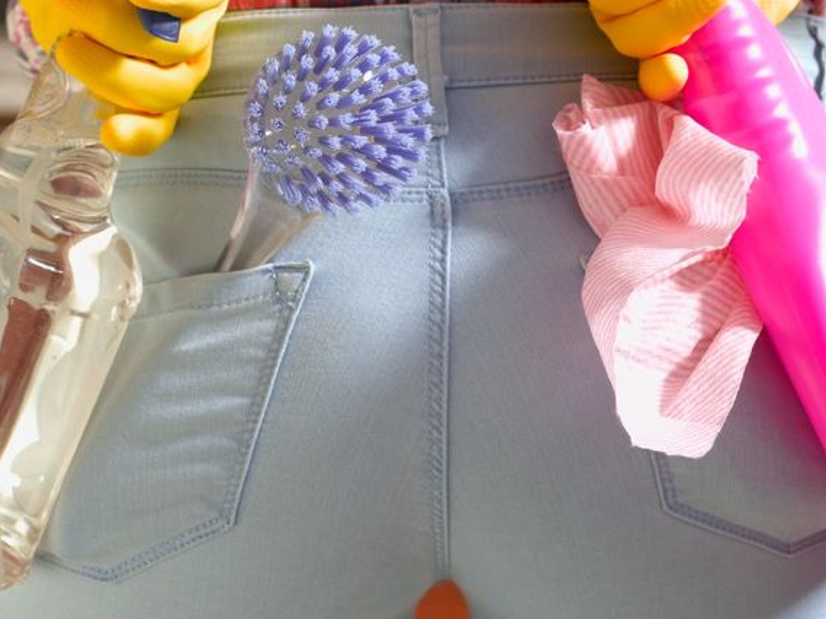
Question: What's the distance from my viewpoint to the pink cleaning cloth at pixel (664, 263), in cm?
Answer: 85.6 cm

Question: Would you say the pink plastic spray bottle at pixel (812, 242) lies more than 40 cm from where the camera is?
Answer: yes

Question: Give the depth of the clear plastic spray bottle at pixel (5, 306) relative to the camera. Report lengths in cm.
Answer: 91.9 cm

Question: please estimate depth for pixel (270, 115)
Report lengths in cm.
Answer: 88.0 cm

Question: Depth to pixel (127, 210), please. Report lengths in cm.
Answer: 92.6 cm

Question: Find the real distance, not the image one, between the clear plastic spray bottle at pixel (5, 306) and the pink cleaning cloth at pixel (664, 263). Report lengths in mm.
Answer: 231 mm

